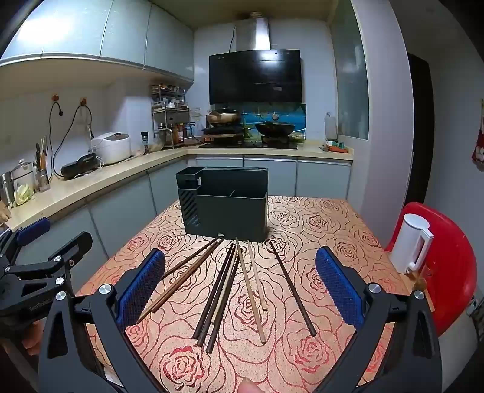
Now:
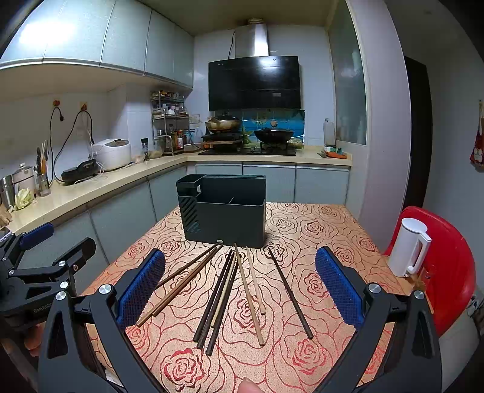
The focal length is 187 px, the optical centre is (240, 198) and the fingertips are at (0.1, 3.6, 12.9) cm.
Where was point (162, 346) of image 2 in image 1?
[161, 344]
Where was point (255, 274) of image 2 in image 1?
[257, 269]
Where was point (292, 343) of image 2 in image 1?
[295, 341]
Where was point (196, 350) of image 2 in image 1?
[196, 348]
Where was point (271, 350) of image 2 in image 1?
[273, 348]
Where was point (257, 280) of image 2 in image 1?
[259, 275]
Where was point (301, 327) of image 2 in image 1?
[304, 324]
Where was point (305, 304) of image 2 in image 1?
[308, 300]
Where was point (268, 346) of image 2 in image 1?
[269, 344]
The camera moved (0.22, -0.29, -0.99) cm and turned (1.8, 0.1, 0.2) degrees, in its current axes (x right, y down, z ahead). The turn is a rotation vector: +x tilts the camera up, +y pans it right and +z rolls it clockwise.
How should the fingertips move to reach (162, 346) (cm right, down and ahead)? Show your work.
In image 1: (161, 344)
Lens distortion: too large to triangulate
Depth ~ 19.2 cm
Right of the camera ~ -11.6 cm
Down from the camera ~ 22.0 cm
From the fingertips = (right, down, depth) - fingertips = (-11.6, 22.0, 19.2) - (0.1, 3.6, 12.9) = (-11.7, 18.4, 6.3) cm
Between the fingers? no
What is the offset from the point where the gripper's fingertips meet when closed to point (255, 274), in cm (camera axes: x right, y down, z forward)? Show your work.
In image 1: (257, 269)
Lens distortion: small
Corrected for the turn = (257, 269) rotated by (-1.8, -0.1, -0.2) degrees = (257, 276)
Parallax in x = 257 - 255 = 2 px, too small to triangulate
Depth ~ 35.9 cm
Right of the camera ~ 3.1 cm
Down from the camera ~ 15.5 cm
From the fingertips = (right, down, depth) - fingertips = (3.1, 15.5, 35.9) - (0.1, 3.6, 12.9) = (3.0, 11.9, 23.0) cm
Between the fingers? no
